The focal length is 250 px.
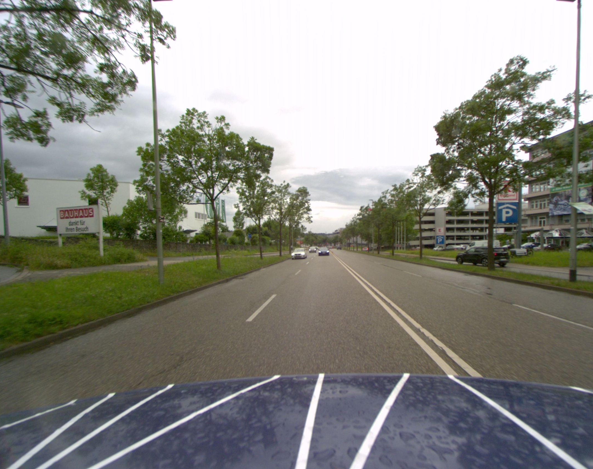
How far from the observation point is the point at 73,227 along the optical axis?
1545 centimetres

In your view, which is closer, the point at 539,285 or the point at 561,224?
the point at 539,285

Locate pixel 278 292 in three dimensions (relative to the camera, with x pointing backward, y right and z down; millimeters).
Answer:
(-9312, -589, 2166)

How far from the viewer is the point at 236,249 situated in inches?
1689

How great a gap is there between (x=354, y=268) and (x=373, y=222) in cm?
2932

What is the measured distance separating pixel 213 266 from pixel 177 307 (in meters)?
8.23

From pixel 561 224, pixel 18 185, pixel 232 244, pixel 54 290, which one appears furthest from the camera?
pixel 561 224

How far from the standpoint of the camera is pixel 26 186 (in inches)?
1068

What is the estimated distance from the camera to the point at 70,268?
12.4 meters

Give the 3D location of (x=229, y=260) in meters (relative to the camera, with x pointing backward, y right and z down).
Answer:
(-20.07, -5.02, 2.08)

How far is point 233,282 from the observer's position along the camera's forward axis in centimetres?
1309

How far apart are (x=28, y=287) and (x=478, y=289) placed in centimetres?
1450

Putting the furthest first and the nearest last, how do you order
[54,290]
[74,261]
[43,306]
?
[74,261] > [54,290] > [43,306]

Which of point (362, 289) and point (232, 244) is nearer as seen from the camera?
point (362, 289)

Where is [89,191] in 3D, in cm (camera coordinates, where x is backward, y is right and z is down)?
(-2690, -1977, -408)

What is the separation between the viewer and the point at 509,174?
12.8m

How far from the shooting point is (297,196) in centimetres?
3202

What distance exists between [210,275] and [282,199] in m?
19.9

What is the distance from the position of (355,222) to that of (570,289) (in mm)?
61787

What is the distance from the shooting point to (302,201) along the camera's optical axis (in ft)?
104

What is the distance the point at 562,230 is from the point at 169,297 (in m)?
72.3

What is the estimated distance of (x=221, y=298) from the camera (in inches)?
348

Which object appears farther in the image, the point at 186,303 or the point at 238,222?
the point at 238,222
